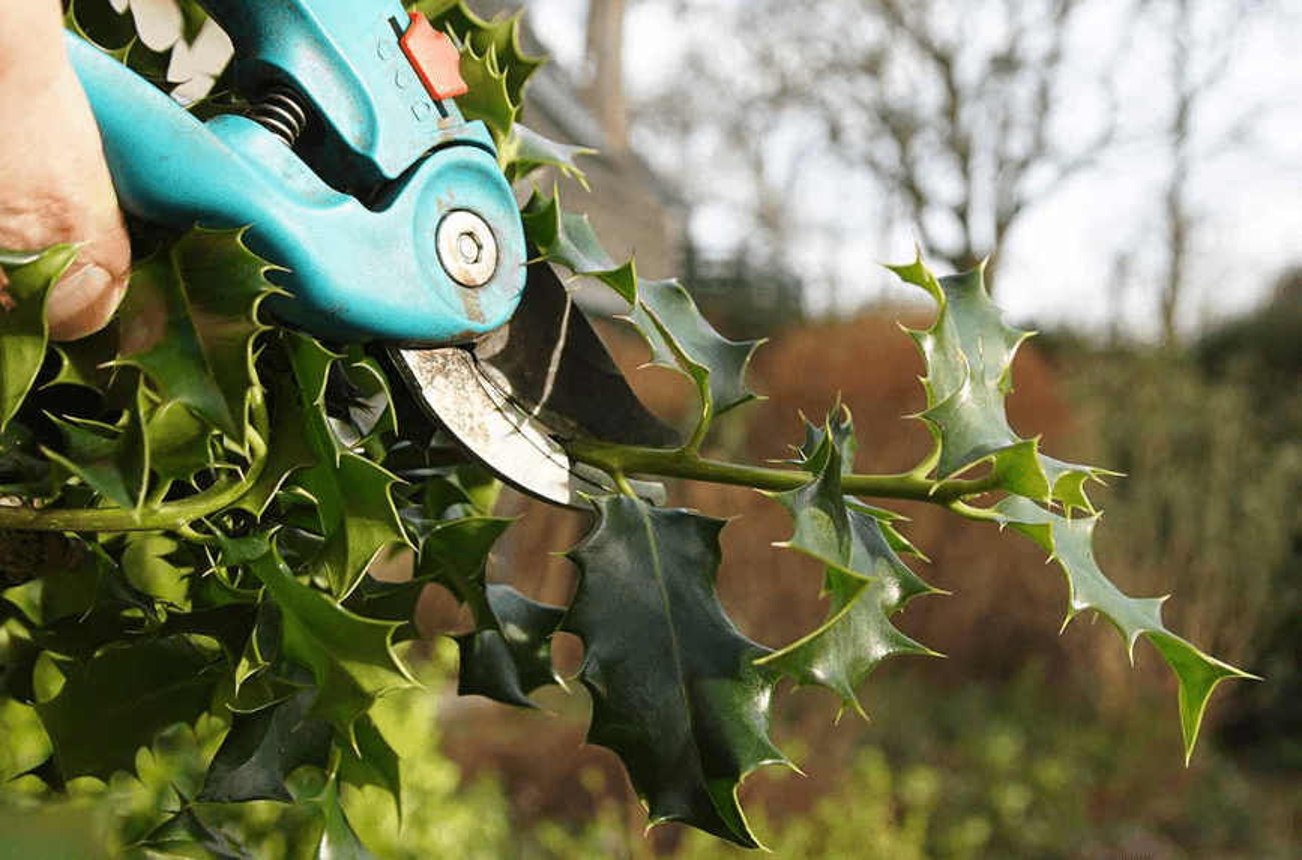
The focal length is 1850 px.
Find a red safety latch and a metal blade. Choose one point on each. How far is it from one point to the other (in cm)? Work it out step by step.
Red safety latch: at (433, 59), depth ~ 32.4 cm
Metal blade: at (535, 398), depth ~ 35.1 cm
Difference in the image plane ~ 6.1 cm
Depth difference = 35.1 - 32.4 = 2.7 cm
Distance = sqrt(difference in the image plane**2 + depth difference**2) = sqrt(6.1**2 + 2.7**2) = 6.7 cm
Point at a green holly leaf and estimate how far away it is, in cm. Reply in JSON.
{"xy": [670, 665], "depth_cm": 31.5}
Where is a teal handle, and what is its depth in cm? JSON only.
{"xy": [311, 215], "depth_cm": 30.0}
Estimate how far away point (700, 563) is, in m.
0.33
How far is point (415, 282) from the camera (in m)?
0.32
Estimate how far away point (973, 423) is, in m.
0.32
